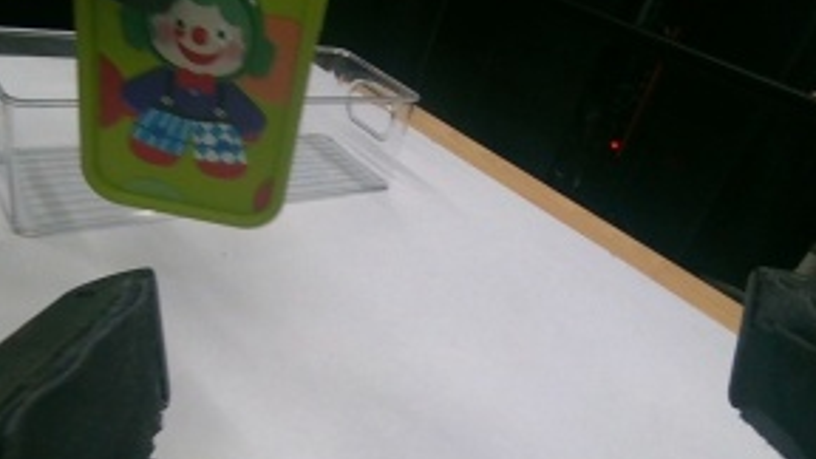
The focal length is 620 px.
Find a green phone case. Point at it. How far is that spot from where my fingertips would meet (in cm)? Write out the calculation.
Where the fingertips would meet: pixel (441, 287), depth ≈ 11.2 cm
Green phone case: pixel (196, 69), depth ≈ 20.1 cm
Forward = object depth − fingertip depth = 20.1 − 11.2 = 8.9 cm
Right of the fingertips ≈ -7.3 cm
Down from the fingertips ≈ -6.6 cm
Total distance = √(forward² + right² + down²) = √(8.9² + (-7.3)² + (-6.6)²) = 13.3 cm
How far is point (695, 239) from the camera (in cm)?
171.6
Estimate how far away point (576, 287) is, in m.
0.418
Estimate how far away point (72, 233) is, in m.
0.322
